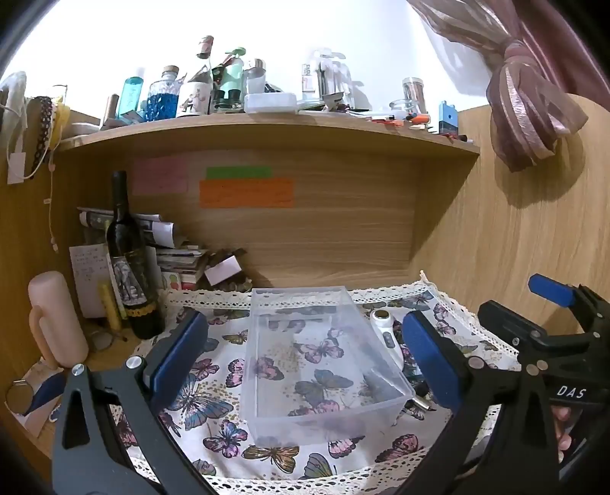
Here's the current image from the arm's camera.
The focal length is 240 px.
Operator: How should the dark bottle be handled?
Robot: Grip it firmly around the body and keep it upright, since it is tall and may be glass.
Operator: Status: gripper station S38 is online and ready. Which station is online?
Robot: Gripper station S38 is online.
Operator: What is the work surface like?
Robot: It is a wooden desk covered with a lace-edged cloth printed with butterflies.
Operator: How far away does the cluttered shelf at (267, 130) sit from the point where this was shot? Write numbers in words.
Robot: Twelve inches
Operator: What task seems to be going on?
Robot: The grippers seem to be getting ready to handle the clear plastic bin or the white item beside it.
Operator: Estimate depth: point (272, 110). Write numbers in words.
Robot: Ten inches
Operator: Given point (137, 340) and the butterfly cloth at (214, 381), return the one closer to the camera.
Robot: The butterfly cloth at (214, 381)
